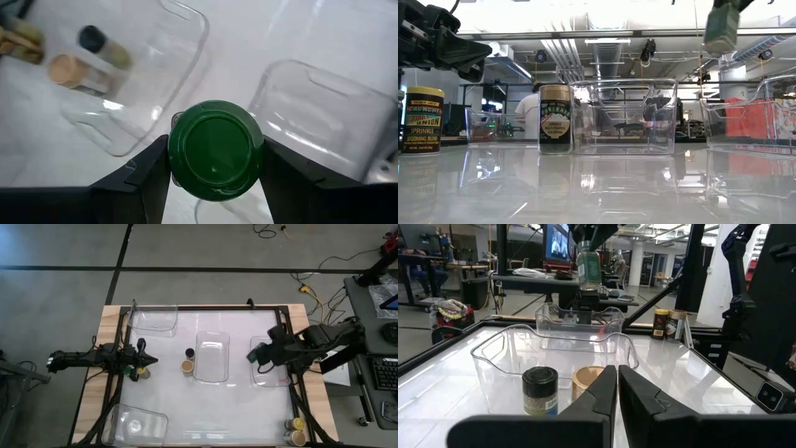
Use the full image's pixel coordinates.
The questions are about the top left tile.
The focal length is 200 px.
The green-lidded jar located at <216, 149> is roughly 41 mm across.
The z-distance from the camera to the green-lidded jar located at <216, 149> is 91 mm.
